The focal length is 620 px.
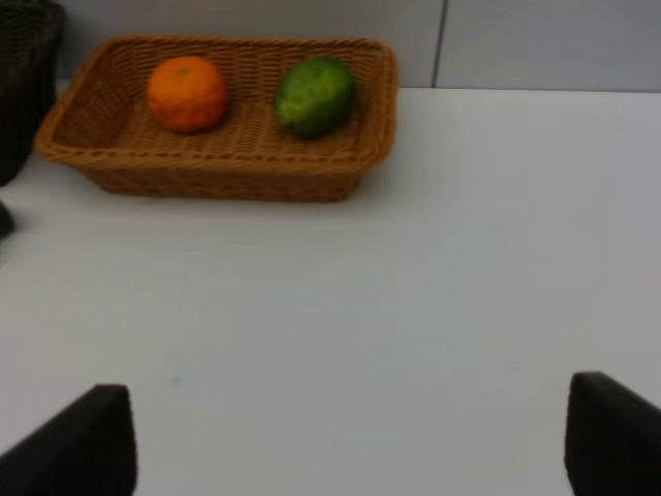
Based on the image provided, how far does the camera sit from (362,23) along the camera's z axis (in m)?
0.62

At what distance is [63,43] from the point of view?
0.67 meters

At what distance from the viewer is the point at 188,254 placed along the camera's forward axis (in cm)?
51.0

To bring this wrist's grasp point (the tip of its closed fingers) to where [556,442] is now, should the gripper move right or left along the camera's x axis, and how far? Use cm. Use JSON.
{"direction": "right", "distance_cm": 13.5}

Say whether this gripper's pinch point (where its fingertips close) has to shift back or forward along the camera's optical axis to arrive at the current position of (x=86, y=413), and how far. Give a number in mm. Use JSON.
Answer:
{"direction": "back", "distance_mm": 22}

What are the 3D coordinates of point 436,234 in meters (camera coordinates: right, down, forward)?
(0.087, -0.016, 0.514)

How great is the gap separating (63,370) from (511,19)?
0.49 meters

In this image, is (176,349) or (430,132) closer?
(176,349)

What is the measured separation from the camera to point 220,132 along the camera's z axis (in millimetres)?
609

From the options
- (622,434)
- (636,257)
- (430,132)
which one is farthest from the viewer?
(430,132)

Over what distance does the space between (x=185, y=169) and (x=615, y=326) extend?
0.34 m

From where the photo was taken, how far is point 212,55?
0.62 metres

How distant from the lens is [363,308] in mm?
467

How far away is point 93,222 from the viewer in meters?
0.54

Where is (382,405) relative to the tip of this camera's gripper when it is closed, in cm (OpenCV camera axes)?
(3.0, 6.9, 29.1)

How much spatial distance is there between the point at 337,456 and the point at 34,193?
370 mm

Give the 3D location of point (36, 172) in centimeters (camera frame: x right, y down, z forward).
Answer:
(-27.4, -7.6, 58.6)

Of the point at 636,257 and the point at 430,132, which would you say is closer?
the point at 636,257

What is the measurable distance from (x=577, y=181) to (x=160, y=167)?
0.35 m

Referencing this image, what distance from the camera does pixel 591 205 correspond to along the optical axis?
0.53 metres

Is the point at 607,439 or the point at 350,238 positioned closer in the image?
the point at 607,439

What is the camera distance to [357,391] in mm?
420

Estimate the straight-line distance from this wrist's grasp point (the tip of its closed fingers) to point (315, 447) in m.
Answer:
0.29

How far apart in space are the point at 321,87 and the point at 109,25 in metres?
0.26

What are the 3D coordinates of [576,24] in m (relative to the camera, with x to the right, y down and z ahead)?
(0.229, -0.213, 0.585)

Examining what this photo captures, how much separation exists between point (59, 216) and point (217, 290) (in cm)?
17.2

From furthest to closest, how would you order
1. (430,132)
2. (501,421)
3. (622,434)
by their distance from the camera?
(430,132) → (501,421) → (622,434)
